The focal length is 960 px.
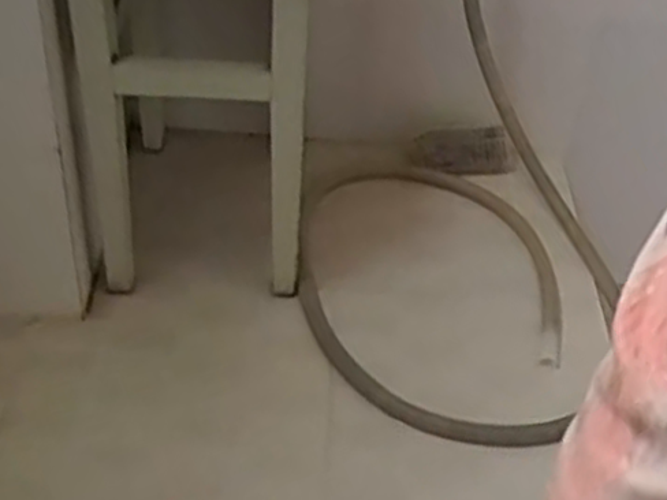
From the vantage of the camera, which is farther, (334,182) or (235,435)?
(334,182)

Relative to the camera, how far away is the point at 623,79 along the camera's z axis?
1200mm

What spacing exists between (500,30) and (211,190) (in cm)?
42.3

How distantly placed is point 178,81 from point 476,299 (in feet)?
1.38

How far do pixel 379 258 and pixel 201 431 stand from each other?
32.6 cm

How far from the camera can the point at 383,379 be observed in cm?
96.9

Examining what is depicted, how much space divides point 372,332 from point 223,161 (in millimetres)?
369

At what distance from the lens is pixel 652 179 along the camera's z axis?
50.50 inches

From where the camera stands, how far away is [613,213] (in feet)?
4.17

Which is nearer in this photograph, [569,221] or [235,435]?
[235,435]

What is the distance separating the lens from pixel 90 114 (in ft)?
3.08

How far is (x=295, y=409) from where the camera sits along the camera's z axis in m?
0.93

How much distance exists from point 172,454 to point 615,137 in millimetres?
713

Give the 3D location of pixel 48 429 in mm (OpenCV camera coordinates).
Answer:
(-259, 164, 901)

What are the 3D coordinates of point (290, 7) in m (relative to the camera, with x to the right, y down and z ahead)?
(-0.039, -0.221, 0.877)

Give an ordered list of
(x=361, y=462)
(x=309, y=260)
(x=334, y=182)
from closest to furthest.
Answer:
(x=361, y=462), (x=309, y=260), (x=334, y=182)

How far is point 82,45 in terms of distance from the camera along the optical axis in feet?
2.92

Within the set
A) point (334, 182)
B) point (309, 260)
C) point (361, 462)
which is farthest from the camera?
point (334, 182)

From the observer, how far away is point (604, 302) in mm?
1093

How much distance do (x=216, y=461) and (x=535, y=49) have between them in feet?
2.03

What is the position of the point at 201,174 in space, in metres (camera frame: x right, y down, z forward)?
(-0.169, -0.098, 1.257)

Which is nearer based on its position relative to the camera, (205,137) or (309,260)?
(309,260)

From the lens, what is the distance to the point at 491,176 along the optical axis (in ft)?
4.15
